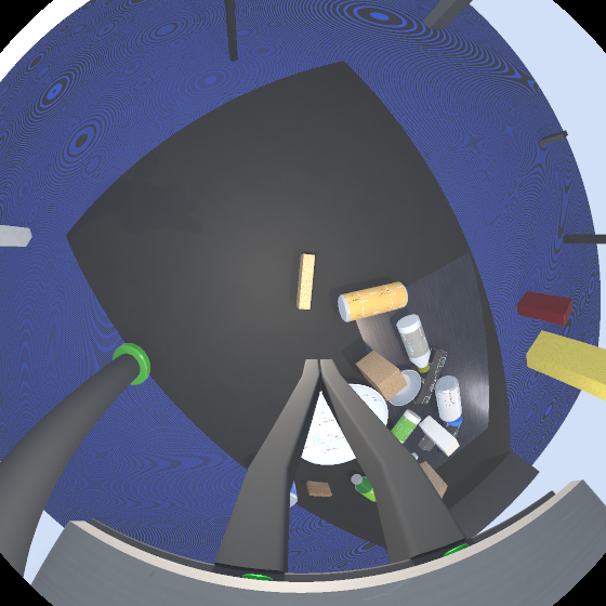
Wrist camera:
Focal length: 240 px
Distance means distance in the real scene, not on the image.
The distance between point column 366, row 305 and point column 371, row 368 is 12.7 cm.
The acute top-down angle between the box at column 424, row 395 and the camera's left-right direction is 74°.
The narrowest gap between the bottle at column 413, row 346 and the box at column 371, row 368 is 5.9 cm.
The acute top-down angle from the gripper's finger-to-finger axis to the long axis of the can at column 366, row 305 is 11°.
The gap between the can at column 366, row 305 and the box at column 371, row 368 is 8.6 cm.
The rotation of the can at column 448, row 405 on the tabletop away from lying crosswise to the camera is 65°.
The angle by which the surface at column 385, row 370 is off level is 89°.
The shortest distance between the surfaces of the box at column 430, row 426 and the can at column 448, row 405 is 1.7 cm.
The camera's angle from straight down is 13°.
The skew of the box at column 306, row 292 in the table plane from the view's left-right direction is 85°.
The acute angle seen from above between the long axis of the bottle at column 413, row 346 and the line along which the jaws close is 62°.
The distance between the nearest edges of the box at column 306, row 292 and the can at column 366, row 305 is 5.6 cm.
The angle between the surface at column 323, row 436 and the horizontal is 0°.
